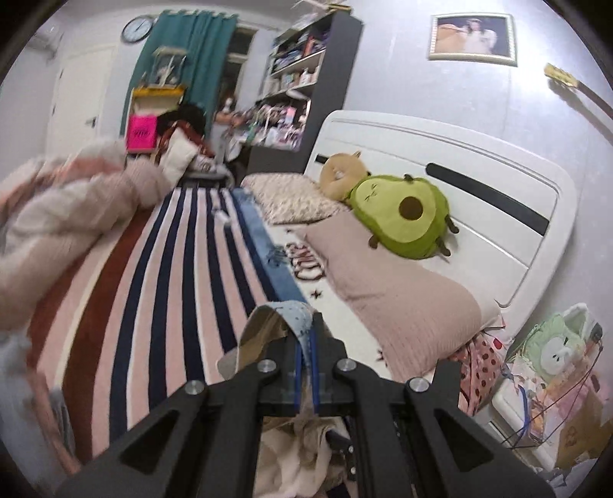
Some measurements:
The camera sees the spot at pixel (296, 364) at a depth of 85 mm.
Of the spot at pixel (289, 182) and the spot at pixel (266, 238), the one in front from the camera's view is the spot at pixel (266, 238).
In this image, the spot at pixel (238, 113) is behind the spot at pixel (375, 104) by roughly 1211 mm.
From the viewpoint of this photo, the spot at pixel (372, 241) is 736 mm away.
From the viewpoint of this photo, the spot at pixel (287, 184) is 1262 mm away.
